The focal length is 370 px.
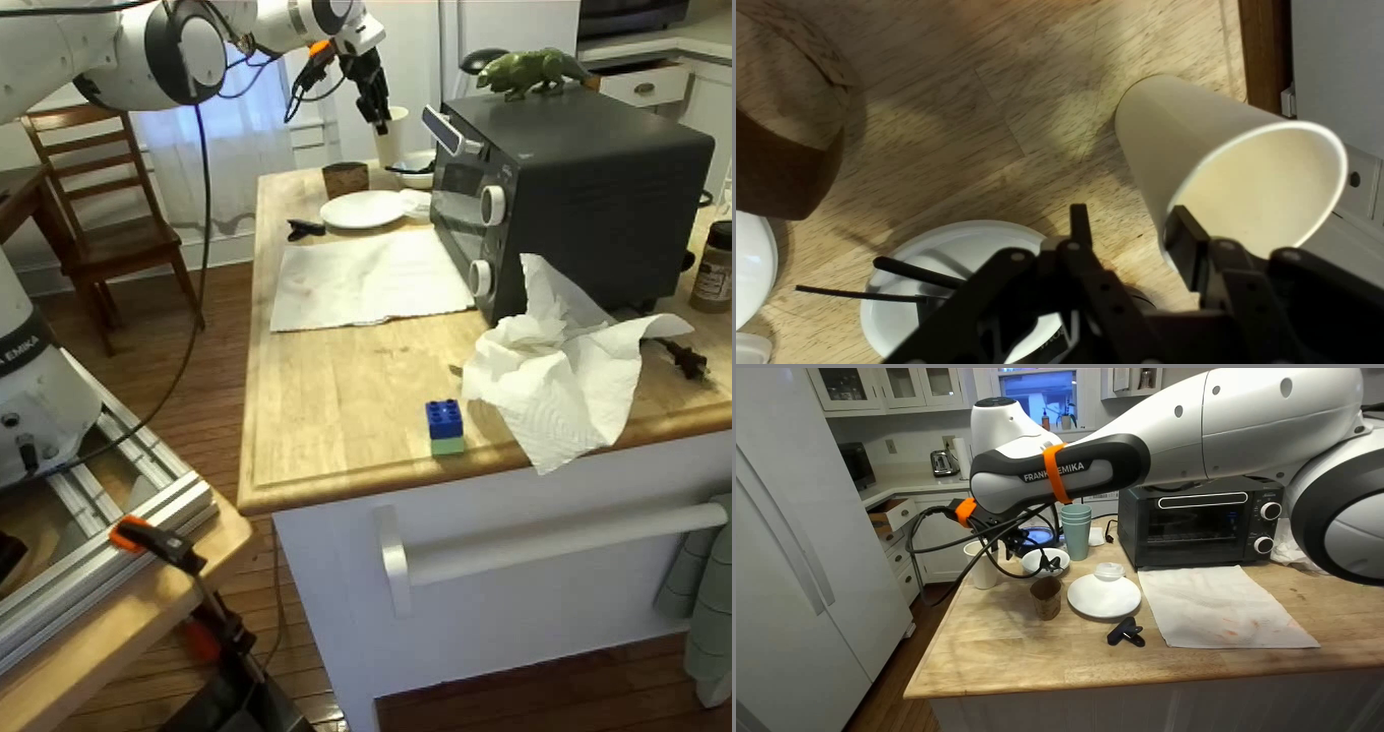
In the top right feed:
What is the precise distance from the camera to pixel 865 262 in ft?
0.838

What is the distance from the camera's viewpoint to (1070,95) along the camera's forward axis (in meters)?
0.239

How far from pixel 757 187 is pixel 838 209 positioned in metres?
0.066

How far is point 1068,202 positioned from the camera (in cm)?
28.2

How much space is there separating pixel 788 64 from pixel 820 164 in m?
0.051

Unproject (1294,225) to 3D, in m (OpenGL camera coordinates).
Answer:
(0.124, -0.022, -0.199)

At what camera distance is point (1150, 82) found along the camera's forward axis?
0.238m

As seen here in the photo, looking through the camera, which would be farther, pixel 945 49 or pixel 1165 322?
pixel 945 49

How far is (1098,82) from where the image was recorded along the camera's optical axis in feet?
0.786

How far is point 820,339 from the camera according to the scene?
0.912 ft

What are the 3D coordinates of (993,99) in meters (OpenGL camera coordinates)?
(-0.041, 0.053, -0.225)

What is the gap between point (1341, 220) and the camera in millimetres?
1215

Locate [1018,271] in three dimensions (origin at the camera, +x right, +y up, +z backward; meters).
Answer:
(-0.013, -0.026, -0.110)

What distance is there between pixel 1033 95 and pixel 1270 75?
4.056 ft

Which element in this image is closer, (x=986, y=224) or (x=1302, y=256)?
(x=1302, y=256)

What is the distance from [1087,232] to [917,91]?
0.446ft

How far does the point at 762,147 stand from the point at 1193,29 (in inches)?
10.00

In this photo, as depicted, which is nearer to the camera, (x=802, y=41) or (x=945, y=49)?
(x=802, y=41)

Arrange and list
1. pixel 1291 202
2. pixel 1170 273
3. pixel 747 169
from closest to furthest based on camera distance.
1. pixel 747 169
2. pixel 1291 202
3. pixel 1170 273

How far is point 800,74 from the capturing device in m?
0.189

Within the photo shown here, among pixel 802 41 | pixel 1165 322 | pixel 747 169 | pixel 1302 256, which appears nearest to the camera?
pixel 1165 322

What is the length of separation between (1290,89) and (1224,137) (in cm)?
128.0

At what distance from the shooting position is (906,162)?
0.229 meters
